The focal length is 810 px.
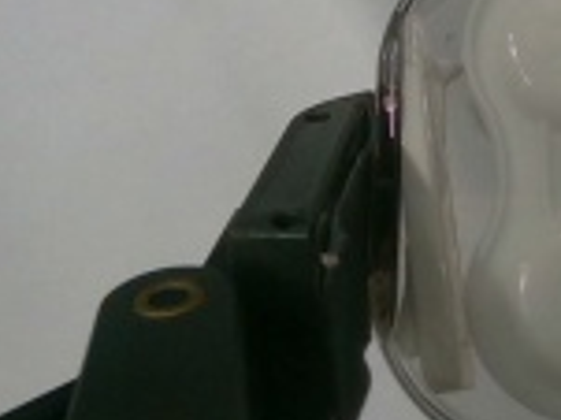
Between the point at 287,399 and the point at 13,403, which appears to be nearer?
the point at 287,399

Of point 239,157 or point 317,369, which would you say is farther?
point 239,157

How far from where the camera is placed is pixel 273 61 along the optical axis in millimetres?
269

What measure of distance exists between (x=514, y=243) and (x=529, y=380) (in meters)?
0.013

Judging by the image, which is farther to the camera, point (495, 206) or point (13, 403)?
point (13, 403)

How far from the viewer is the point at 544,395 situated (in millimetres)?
76

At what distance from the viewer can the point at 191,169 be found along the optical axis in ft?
0.878

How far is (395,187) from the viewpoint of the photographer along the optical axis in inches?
3.35

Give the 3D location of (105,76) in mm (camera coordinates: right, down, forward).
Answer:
(-56, -45, 281)

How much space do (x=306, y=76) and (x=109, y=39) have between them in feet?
0.225

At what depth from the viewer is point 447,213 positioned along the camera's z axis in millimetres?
79

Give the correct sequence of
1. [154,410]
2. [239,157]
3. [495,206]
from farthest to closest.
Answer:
1. [239,157]
2. [495,206]
3. [154,410]

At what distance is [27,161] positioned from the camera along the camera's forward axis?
0.281 m

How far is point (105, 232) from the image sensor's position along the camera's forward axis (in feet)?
0.887

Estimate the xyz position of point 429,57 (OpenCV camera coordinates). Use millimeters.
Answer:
(15, -16, 81)

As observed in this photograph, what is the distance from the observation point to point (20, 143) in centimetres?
28.3

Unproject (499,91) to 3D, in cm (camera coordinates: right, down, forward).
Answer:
(2.2, -1.2, 7.9)

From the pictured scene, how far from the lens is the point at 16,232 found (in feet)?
0.909

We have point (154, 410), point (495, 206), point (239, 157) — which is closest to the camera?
point (154, 410)
